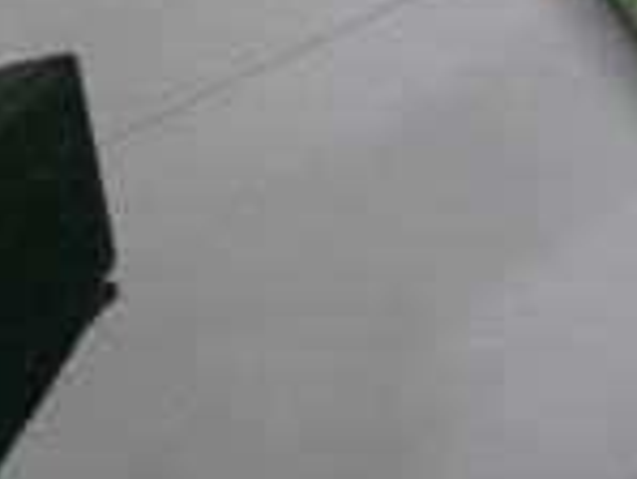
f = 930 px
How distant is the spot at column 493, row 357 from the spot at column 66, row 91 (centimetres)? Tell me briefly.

Straight line: 10.4 cm.

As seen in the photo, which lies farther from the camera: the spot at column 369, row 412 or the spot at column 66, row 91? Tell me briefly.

The more distant is the spot at column 369, row 412.

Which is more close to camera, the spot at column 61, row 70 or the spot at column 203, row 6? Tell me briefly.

Going with the spot at column 61, row 70.

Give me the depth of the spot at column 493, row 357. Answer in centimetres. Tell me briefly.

Close to 17.0 cm.

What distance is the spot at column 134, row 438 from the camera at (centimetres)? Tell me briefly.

Looks like 16.1 cm.

